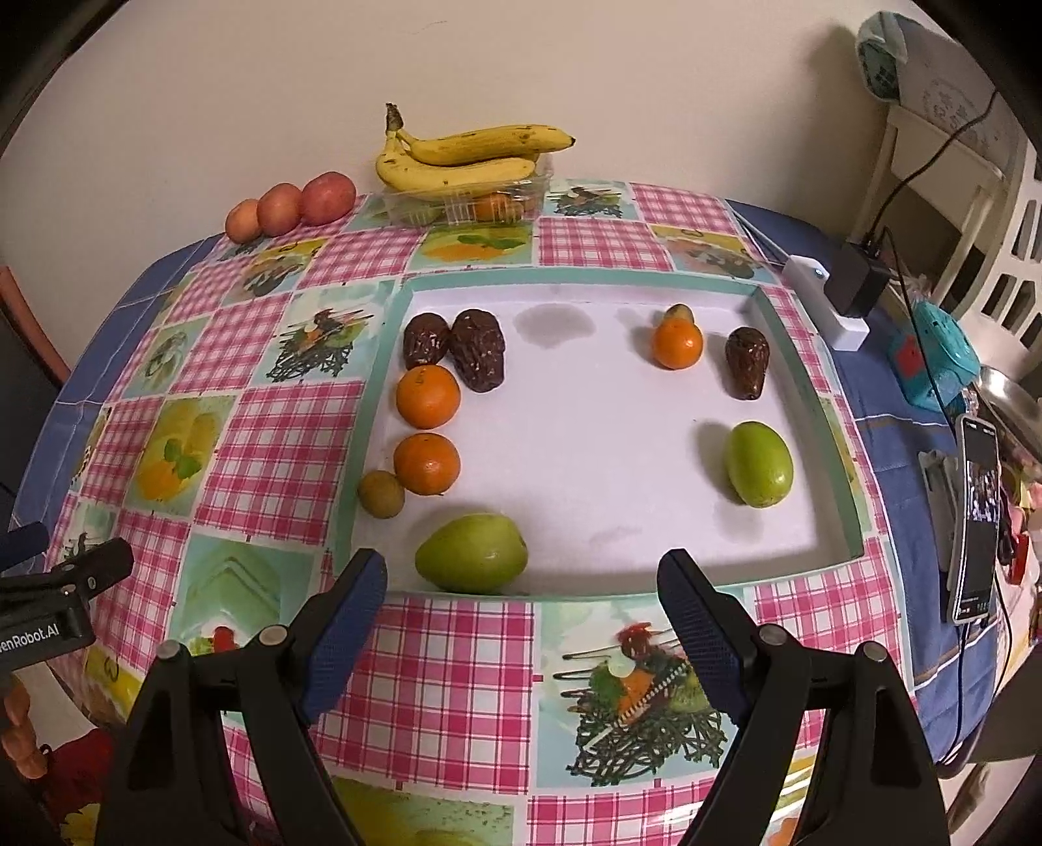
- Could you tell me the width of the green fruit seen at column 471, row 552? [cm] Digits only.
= 3.7
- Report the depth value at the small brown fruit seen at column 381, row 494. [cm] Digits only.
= 20.2
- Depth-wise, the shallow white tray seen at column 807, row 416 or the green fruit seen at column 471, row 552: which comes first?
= green fruit
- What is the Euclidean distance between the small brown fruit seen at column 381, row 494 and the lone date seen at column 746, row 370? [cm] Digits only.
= 24.1
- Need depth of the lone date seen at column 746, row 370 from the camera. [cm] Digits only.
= 23.5
